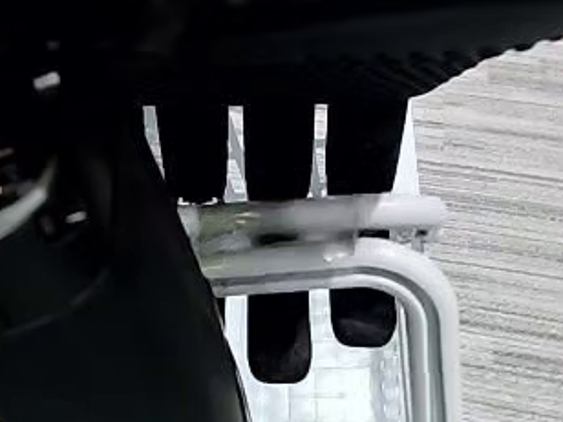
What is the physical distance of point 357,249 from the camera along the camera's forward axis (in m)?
0.107

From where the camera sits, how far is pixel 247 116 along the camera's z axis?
0.375 ft

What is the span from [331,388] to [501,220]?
21.49 inches

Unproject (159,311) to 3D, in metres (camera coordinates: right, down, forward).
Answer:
(-0.016, 0.013, 0.069)

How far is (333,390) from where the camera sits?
1.399 feet

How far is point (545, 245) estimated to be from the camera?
33.10 inches

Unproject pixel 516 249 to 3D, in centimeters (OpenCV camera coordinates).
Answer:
(33.6, 5.8, 83.2)

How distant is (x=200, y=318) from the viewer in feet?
0.254

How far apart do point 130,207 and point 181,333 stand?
0.020 meters

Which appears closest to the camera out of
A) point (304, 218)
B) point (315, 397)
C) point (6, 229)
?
point (6, 229)

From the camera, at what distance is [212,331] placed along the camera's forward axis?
82 mm

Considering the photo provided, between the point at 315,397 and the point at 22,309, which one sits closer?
the point at 22,309

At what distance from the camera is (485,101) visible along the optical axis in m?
1.076

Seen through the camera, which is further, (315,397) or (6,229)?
(315,397)

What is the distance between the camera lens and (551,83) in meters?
1.120

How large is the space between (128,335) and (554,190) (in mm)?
962

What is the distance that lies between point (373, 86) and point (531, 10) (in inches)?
0.90

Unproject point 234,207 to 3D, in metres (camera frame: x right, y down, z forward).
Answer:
(-0.009, -0.001, 0.104)

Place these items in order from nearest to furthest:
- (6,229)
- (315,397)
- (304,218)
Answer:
1. (6,229)
2. (304,218)
3. (315,397)

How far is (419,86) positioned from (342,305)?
6.1 centimetres

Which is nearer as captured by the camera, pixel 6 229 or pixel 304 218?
pixel 6 229

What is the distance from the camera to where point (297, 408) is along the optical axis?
1.356ft

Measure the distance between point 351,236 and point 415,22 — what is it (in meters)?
0.057
